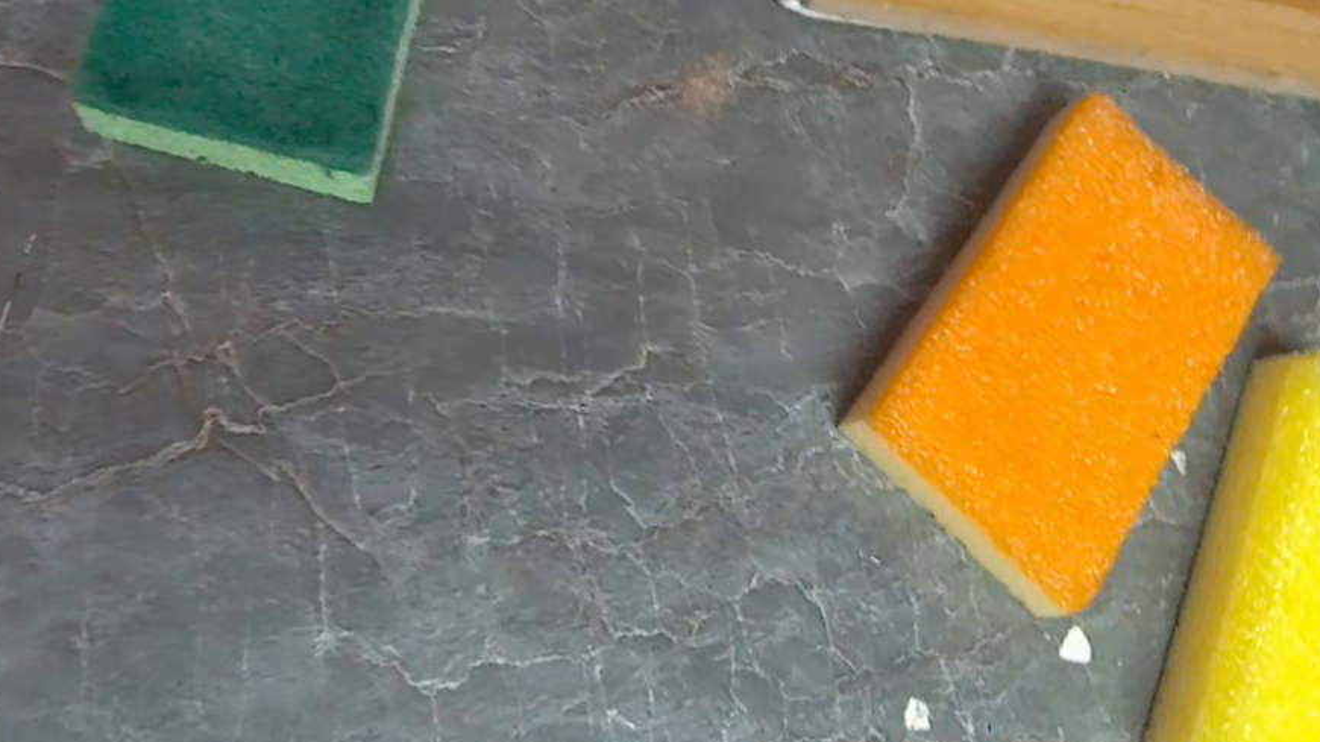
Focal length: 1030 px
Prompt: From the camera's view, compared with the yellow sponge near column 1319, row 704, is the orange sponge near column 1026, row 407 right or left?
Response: Left

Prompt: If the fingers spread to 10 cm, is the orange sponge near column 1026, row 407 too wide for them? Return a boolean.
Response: False

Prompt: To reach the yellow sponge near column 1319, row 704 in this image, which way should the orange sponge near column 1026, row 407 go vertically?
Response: Down

